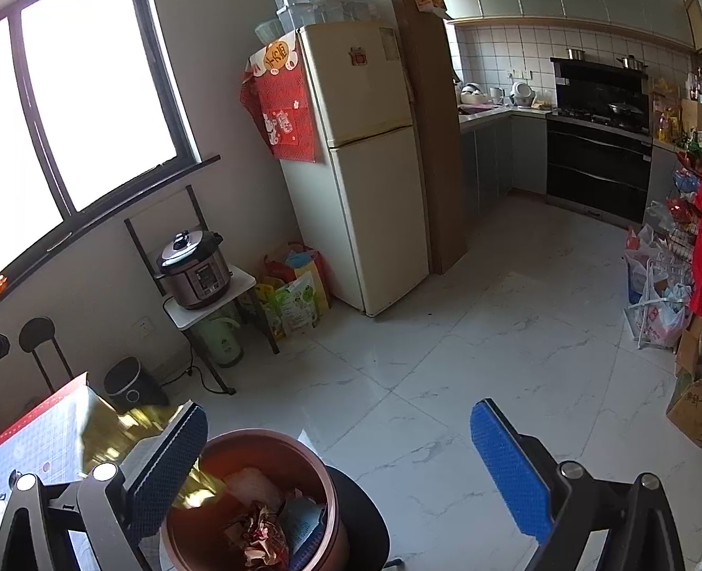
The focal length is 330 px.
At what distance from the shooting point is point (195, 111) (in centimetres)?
126.5

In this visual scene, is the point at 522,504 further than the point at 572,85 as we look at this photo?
No

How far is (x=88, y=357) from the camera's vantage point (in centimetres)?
120.5

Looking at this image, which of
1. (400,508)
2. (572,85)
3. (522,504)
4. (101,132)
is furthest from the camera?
(572,85)

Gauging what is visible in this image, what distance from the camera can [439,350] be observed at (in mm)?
1398

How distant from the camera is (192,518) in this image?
0.36 metres

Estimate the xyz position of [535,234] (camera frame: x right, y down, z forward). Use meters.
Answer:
(1.319, -0.383, 2.055)

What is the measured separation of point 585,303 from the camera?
56.32 inches

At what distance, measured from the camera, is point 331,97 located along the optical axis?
106.3 cm

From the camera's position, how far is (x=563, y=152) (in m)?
2.05

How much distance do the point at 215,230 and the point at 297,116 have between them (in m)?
0.71

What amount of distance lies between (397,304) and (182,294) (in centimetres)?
106.2

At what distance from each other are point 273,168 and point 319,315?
32.48 inches

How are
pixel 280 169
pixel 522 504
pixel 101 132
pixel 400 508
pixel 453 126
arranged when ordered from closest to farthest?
1. pixel 522 504
2. pixel 400 508
3. pixel 101 132
4. pixel 453 126
5. pixel 280 169

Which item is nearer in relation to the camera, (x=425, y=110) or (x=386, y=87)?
(x=386, y=87)

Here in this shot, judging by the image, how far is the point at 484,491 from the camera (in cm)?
84.4

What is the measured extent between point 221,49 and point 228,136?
480mm

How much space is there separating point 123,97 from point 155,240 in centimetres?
77.6

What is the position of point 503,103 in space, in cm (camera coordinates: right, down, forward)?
(142.0, -170.4, 244.8)

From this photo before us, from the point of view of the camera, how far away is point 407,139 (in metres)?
1.37

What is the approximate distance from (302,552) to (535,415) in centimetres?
103.3

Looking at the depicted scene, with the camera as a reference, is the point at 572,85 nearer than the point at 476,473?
No

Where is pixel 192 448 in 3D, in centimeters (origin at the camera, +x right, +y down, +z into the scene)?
(-5.2, 5.3, 8.9)
